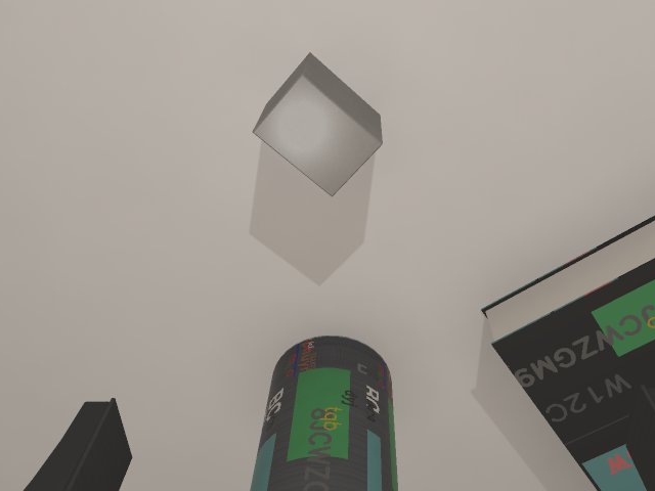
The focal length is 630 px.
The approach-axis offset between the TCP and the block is 13.6 centimeters.
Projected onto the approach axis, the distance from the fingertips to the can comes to 10.6 centimeters.
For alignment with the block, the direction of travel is left.
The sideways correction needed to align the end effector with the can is 1.8 centimeters to the left.
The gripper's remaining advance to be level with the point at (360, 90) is 17.7 centimeters.
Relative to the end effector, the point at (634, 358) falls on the right.
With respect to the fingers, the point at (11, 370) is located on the left.
